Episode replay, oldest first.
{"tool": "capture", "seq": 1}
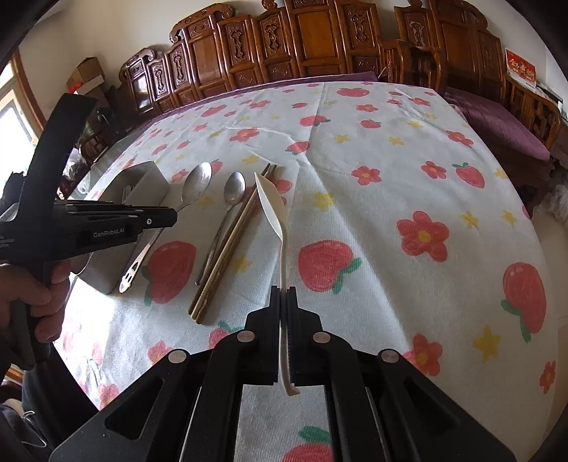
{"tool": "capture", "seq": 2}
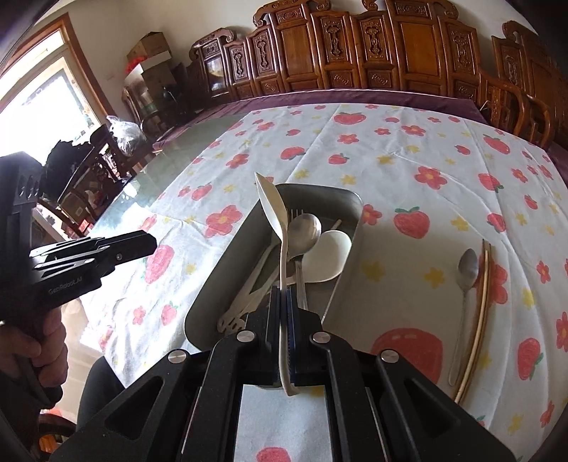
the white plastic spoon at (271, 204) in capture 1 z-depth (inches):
6.0
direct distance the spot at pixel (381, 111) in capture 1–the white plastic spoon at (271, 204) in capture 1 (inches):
13.4
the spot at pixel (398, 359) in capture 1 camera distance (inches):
2.4
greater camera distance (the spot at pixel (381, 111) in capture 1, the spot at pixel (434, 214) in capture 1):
spot at pixel (381, 111) in capture 1
